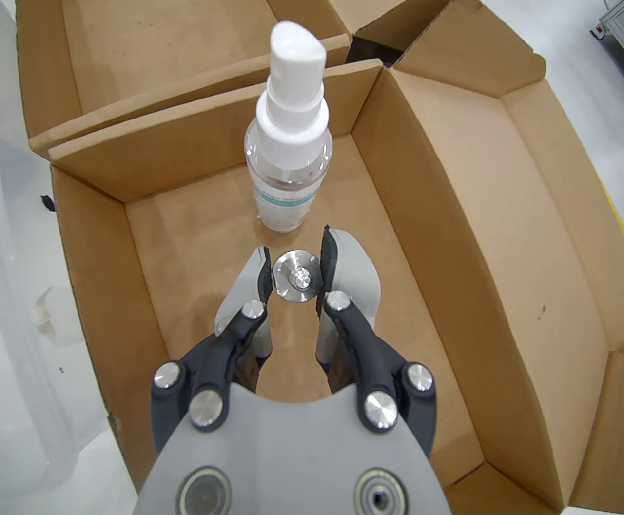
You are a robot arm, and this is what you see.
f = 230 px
the spot at (468,228) camera range: 13.7 cm
the spot at (468,228) to the spot at (187,117) straight line: 18.0 cm
estimated depth of the spot at (282,238): 19.1 cm
